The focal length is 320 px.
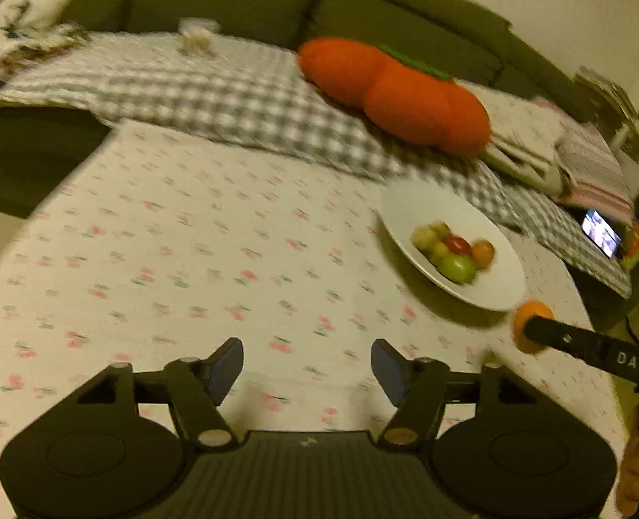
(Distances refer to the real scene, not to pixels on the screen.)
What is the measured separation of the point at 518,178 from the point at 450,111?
326mm

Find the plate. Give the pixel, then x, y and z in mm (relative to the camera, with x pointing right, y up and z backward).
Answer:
(422,206), at (136, 70, -397)

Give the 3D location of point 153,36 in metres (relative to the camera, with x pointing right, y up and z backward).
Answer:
(-0.452, 0.628, -0.624)

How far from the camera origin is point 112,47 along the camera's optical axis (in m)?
0.516

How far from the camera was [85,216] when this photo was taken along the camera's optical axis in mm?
246

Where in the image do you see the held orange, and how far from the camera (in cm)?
[533,309], 19.7 cm

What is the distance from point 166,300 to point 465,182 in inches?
18.45

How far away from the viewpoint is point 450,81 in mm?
471

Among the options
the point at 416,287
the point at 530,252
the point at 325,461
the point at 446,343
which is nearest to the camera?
the point at 325,461

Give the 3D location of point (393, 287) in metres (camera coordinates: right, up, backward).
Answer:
(0.073, -0.027, -0.306)

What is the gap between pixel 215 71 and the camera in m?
0.410

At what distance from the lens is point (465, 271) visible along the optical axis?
31.0 centimetres

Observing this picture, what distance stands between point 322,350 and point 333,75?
0.378 m

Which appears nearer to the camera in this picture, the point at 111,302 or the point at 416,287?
the point at 111,302

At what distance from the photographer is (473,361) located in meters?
0.275

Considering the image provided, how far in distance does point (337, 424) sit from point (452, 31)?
3.342ft

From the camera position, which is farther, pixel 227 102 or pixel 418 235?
pixel 227 102

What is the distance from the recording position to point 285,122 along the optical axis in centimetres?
40.2

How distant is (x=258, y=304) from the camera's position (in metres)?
0.250

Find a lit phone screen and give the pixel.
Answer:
[603,234]
